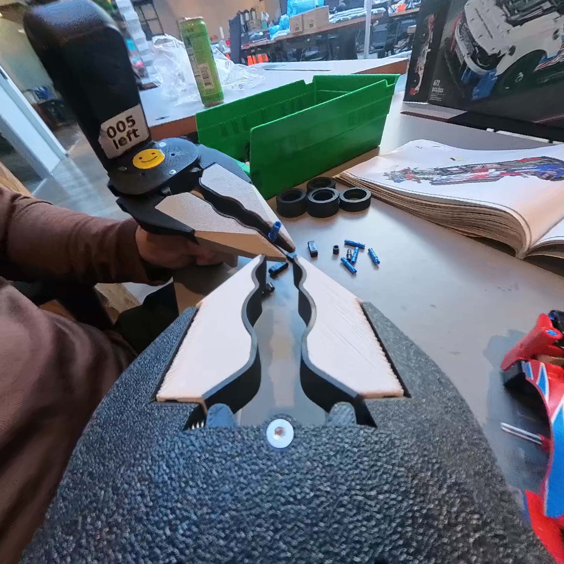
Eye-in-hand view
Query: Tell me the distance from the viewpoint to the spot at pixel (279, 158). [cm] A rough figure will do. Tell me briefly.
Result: About 34 centimetres.
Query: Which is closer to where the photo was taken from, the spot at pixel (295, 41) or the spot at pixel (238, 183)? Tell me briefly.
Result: The spot at pixel (238, 183) is closer to the camera.
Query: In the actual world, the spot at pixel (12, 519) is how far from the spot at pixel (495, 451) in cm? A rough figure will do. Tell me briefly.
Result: 28 centimetres or so.
